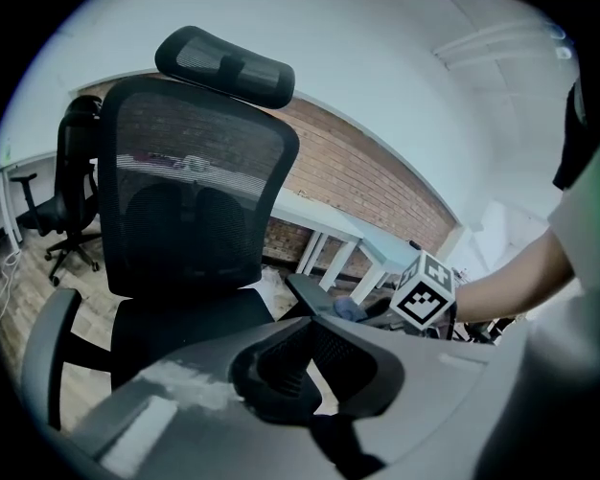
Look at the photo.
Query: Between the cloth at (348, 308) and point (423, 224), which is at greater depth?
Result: point (423, 224)
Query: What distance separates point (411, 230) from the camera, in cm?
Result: 143.1
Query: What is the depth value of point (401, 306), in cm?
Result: 16.1
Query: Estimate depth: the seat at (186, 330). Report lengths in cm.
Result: 28.7
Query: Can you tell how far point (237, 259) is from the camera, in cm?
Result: 40.8
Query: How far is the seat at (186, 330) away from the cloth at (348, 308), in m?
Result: 0.412
